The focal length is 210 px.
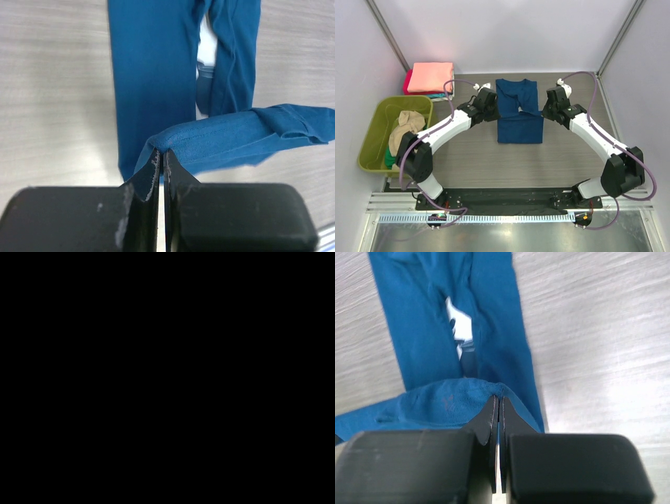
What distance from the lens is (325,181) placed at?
47.6cm

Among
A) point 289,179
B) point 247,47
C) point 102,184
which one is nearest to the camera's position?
point 102,184

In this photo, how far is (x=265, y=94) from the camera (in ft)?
1.175

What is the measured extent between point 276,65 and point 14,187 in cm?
42.6

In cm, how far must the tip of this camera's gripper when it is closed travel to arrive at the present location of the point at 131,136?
13.4

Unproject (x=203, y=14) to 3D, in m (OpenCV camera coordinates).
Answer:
(0.048, -0.152, 0.275)

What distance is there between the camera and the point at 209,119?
6.66 inches

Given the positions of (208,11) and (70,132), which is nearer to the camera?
(70,132)

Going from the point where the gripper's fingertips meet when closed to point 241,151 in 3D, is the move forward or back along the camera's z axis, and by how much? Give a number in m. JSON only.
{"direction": "forward", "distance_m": 0.030}

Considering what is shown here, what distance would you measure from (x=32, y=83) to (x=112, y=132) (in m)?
0.104

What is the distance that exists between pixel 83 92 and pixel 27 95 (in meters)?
0.057

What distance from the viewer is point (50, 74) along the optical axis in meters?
0.229

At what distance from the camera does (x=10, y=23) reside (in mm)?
208

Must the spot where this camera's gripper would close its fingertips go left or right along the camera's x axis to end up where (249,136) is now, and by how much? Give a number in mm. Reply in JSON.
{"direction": "right", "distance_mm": 71}

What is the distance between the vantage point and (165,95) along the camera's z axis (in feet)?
0.928

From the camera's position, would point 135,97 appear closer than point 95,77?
No

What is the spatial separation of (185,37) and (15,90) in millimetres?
214

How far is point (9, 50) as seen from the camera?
211 mm

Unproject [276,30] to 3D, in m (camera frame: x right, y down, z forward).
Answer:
(0.184, -0.163, 0.345)

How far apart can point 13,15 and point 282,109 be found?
0.925 ft

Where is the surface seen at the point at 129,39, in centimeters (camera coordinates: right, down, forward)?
(-4.7, -10.8, 25.2)

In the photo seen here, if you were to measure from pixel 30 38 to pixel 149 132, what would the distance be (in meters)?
0.172

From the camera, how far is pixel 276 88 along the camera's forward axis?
366 mm

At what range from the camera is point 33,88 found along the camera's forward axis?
0.737ft

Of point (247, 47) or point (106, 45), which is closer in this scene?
point (106, 45)

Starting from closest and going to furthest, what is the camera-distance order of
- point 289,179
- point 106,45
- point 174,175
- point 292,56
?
point 174,175
point 106,45
point 292,56
point 289,179

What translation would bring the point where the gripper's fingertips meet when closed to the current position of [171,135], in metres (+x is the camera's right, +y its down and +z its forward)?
(0.006, -0.012, 0.001)
